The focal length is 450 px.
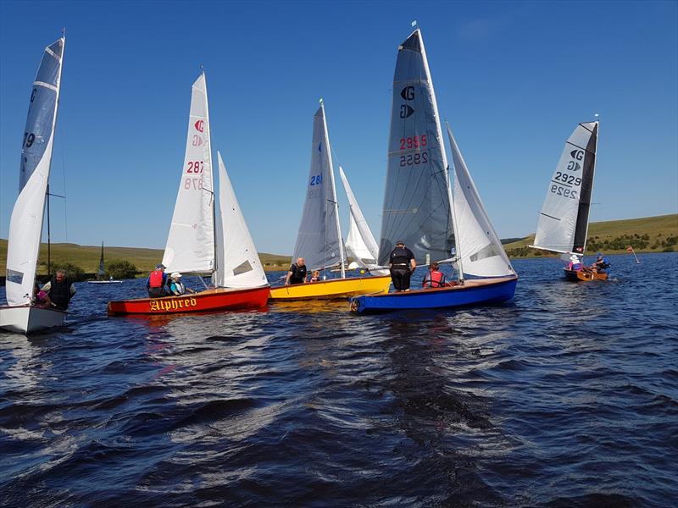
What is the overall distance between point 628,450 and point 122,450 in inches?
249

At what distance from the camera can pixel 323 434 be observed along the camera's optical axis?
6.07m

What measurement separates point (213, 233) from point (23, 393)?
13.6 meters

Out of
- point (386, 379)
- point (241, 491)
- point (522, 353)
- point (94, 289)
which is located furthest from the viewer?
point (94, 289)

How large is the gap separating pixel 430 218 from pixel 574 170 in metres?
21.2

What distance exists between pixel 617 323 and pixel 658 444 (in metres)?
10.4

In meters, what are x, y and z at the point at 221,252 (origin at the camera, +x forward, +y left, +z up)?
(21.58, 5.68, 0.06)

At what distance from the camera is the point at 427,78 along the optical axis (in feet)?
61.5

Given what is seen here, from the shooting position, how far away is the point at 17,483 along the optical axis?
5059 millimetres

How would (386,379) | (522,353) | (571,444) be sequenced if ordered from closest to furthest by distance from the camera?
(571,444) → (386,379) → (522,353)

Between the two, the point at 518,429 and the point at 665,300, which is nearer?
the point at 518,429

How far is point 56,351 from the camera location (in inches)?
520

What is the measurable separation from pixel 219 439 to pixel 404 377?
397cm

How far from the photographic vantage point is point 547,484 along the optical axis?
15.0 ft

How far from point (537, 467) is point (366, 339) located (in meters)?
8.34

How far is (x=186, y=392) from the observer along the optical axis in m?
8.42

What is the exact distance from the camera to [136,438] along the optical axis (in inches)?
247

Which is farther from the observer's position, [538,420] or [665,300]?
[665,300]

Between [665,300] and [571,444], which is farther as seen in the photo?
[665,300]

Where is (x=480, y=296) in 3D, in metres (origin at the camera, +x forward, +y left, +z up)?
(17.80, -5.63, -1.71)

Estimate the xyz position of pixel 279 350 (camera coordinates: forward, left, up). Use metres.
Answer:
(12.11, 1.62, -2.63)

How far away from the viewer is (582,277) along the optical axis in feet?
102

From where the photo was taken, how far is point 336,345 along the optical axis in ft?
40.6
